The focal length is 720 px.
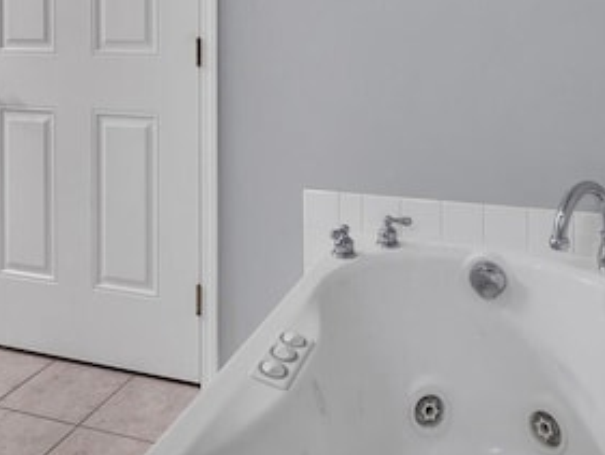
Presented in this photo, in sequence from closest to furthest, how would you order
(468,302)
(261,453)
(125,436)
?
(261,453) < (468,302) < (125,436)

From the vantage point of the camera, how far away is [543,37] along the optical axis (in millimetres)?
1830

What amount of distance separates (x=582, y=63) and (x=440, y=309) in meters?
0.72

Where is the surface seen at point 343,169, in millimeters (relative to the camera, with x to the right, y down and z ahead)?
(118, -171, 2078)

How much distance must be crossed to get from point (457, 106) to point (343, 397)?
2.83 ft

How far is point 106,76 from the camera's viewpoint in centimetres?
229

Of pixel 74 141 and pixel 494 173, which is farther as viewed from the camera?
pixel 74 141

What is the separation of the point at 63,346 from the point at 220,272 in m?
0.67

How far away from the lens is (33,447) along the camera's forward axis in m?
2.01

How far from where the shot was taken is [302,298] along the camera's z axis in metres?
1.52

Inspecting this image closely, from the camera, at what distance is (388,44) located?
6.45ft

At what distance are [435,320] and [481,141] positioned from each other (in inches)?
20.3

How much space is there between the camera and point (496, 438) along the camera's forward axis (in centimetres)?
166

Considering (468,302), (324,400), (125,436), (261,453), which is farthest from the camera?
(125,436)

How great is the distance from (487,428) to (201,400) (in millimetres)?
851

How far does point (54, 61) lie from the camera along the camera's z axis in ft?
7.70

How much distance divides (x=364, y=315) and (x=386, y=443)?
28 centimetres

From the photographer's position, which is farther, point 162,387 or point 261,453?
point 162,387

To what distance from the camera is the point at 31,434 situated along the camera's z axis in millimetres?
2069

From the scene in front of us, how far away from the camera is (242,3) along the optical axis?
2092mm

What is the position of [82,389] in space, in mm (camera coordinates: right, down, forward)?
(-692, 503, 2329)

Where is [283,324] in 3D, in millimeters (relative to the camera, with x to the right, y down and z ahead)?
(-36, 179, 1384)

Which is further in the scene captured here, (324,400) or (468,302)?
(468,302)
